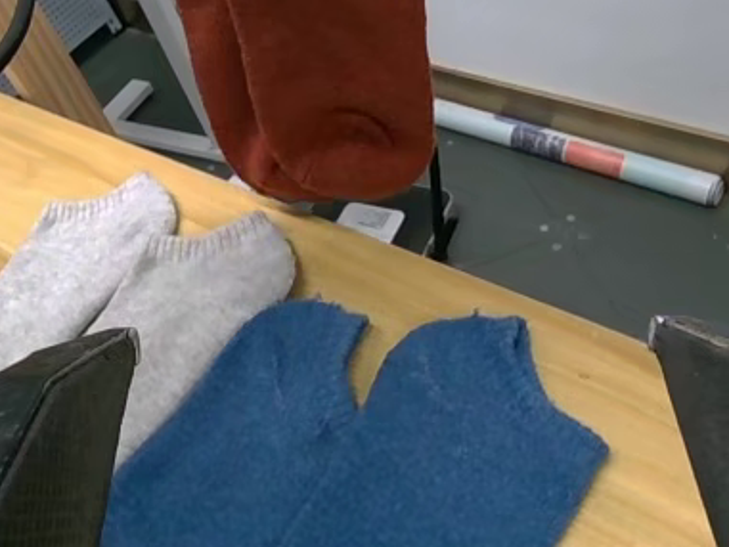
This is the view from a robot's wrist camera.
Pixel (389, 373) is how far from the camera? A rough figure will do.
That's 32 centimeters.
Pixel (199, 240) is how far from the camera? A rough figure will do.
That's 39 centimeters.
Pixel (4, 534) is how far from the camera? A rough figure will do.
That's 6 centimeters.
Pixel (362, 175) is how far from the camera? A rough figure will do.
That's 34 centimeters.
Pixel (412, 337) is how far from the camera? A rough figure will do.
That's 33 centimeters.
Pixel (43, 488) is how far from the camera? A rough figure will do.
That's 7 centimeters.
